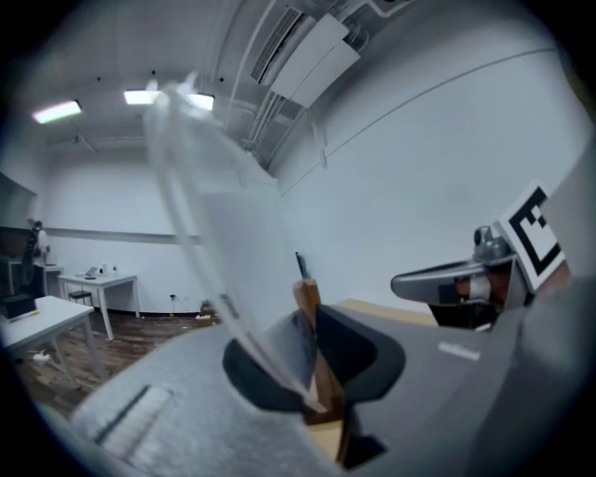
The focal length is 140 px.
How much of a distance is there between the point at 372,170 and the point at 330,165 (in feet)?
1.653

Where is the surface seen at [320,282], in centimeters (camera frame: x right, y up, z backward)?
(17.9, -46.1, -137.3)

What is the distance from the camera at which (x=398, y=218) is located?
30.54 inches

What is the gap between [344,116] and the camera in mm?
1130

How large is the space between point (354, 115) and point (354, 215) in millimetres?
972

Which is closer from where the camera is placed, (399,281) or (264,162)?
(399,281)

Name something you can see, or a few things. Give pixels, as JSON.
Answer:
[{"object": "clear sheet", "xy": [219, 234]}]

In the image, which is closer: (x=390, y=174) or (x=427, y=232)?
(x=427, y=232)

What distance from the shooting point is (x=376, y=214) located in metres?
0.902

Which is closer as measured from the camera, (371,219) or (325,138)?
(371,219)

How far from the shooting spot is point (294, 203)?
1859 millimetres

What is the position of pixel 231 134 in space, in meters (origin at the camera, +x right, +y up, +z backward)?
(-1.226, 1.758, -1.942)

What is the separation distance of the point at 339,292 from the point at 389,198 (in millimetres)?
842

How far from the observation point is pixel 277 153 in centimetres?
231.5

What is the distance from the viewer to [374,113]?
0.838 metres

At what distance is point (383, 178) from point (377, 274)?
66.2 cm

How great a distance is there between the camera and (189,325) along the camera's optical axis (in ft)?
5.203

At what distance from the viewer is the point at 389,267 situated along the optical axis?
809 millimetres
